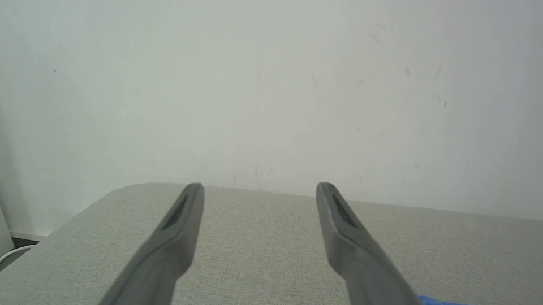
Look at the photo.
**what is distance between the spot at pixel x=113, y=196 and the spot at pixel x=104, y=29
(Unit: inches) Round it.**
15

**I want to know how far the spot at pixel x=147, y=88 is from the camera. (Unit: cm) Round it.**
67

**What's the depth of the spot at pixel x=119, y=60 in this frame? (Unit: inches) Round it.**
25

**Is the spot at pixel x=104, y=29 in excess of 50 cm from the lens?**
yep

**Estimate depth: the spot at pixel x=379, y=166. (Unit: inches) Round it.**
27

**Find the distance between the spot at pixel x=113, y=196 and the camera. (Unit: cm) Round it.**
54

